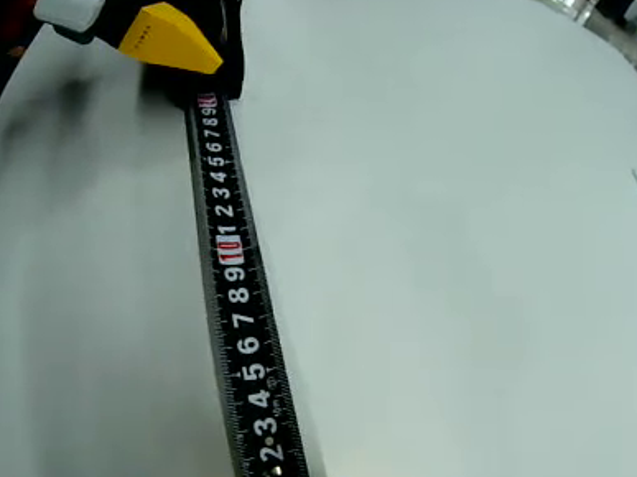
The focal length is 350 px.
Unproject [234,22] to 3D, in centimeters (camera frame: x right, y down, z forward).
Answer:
(-4.2, -12.6, 16.7)

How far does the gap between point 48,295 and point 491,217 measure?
0.774 ft

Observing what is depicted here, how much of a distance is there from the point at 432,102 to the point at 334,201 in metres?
0.114

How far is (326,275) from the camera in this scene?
15.2 centimetres

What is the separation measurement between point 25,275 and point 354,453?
184mm

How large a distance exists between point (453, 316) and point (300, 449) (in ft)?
0.305

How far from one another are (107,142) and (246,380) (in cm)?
16.4

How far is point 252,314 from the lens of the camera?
119mm

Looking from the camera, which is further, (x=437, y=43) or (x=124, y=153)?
(x=437, y=43)

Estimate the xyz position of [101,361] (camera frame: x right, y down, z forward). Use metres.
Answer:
(-0.094, 0.049, 0.123)

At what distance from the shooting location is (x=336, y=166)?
17.9cm

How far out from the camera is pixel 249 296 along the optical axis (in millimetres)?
122

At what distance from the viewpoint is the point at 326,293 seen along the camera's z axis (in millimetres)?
148

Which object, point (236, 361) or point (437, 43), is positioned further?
point (437, 43)

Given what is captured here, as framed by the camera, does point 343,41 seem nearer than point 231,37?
No

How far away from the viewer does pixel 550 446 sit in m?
0.128

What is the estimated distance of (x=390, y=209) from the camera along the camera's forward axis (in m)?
0.172

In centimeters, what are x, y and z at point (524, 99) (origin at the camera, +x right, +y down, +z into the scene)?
(17.7, -13.0, 24.9)

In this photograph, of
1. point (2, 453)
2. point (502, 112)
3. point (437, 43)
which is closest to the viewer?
point (2, 453)

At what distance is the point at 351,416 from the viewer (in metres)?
0.126

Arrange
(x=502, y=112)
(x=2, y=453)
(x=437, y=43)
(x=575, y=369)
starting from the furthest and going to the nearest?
1. (x=437, y=43)
2. (x=502, y=112)
3. (x=575, y=369)
4. (x=2, y=453)

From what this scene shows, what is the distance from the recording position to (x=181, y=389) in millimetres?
123

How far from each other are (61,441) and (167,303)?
83 mm
